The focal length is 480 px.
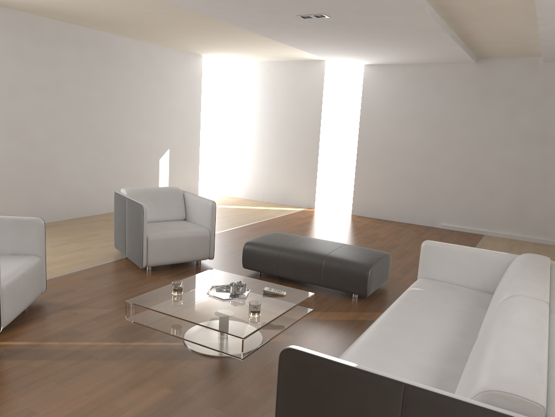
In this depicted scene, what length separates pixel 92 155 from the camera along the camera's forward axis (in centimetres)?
686

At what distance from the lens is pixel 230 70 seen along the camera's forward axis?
30.2 feet

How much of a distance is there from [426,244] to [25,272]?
2885mm

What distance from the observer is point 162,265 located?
4620mm

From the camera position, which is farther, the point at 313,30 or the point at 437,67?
the point at 437,67

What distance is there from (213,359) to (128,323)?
80cm

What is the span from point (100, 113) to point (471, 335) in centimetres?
592

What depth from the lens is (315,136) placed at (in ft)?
27.8

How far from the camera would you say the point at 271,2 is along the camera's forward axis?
4.27 m

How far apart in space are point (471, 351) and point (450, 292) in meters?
1.09

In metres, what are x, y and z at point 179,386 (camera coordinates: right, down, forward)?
(-0.54, 0.98, 2.65)

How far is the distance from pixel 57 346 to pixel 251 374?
1.25 m

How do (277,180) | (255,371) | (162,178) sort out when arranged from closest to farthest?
(255,371) < (162,178) < (277,180)

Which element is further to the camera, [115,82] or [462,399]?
[115,82]

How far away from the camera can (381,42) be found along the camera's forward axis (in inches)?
229

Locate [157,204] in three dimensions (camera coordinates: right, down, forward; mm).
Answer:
(-1272, -43, 5093)

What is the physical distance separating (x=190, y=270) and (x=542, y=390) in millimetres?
3632

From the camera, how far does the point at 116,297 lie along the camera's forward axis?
390 cm

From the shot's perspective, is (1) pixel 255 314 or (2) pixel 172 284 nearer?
(1) pixel 255 314

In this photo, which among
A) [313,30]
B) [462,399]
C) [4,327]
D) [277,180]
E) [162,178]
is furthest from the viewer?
[277,180]

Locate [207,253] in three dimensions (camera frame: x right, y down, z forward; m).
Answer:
(-0.70, 0.45, 4.86)

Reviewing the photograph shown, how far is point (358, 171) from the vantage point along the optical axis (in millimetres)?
8173

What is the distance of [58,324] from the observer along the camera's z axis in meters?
3.34
